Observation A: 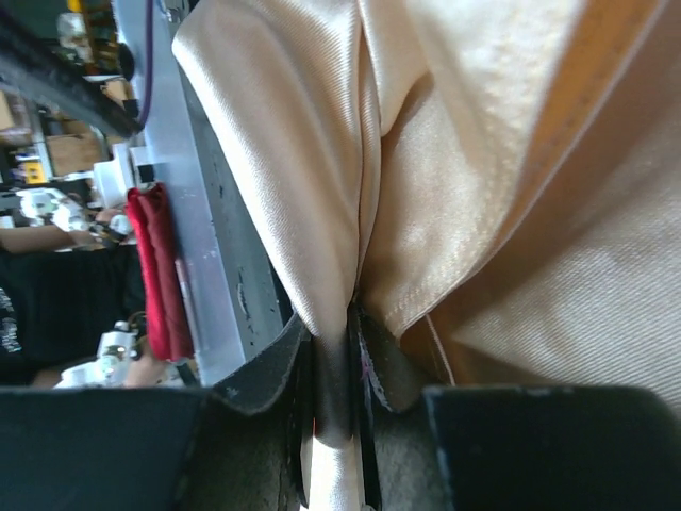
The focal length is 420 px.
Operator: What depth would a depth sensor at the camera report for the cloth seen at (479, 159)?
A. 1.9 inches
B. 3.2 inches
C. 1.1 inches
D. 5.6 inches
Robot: B
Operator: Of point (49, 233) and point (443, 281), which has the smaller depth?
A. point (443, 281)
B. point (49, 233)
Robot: A
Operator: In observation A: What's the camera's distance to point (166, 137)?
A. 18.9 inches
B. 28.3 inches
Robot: A
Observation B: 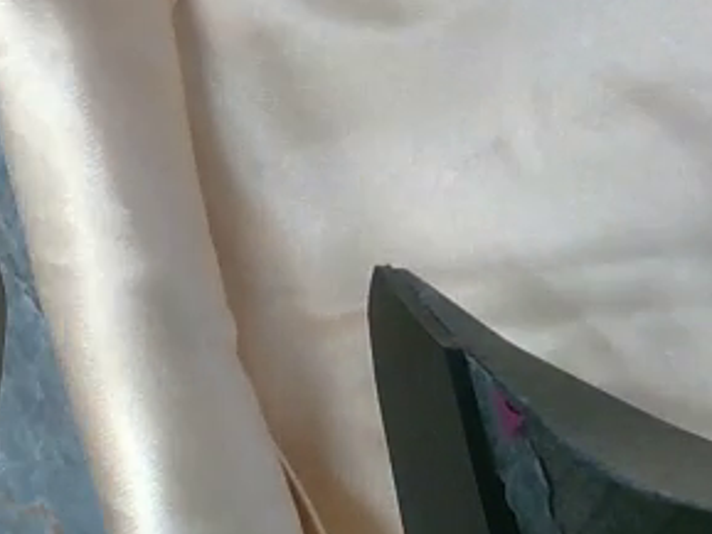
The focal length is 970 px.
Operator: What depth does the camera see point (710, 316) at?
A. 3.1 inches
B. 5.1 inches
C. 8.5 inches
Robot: C
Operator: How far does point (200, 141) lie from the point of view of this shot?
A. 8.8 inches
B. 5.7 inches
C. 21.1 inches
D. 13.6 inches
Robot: A
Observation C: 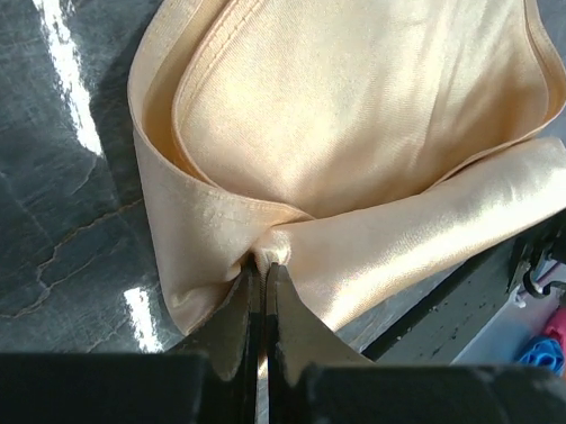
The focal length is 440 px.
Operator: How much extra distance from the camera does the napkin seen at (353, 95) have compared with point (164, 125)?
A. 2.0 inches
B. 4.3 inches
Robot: A
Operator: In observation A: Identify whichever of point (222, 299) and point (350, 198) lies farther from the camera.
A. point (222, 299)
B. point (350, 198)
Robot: A
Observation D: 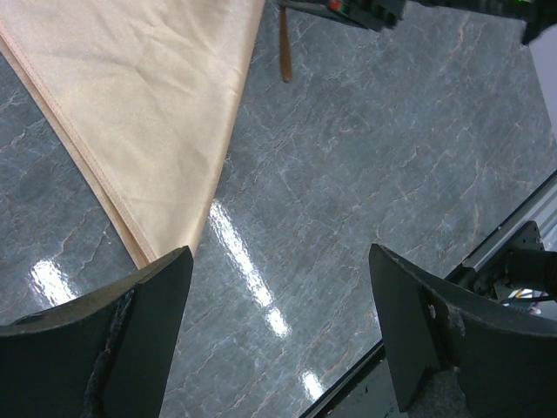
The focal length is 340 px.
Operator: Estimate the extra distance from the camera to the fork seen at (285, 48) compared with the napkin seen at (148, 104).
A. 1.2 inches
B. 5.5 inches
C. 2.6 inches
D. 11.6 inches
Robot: C
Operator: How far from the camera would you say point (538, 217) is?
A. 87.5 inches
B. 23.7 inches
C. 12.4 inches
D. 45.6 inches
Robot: B
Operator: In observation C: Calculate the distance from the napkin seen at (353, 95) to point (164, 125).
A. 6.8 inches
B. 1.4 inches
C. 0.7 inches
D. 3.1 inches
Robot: D
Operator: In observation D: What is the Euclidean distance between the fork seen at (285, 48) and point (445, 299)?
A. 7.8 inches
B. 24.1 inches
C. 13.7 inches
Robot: C
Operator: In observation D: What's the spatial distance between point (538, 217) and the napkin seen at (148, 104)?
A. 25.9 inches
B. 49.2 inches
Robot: A
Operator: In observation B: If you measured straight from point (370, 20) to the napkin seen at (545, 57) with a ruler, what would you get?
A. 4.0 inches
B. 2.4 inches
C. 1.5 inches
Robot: C
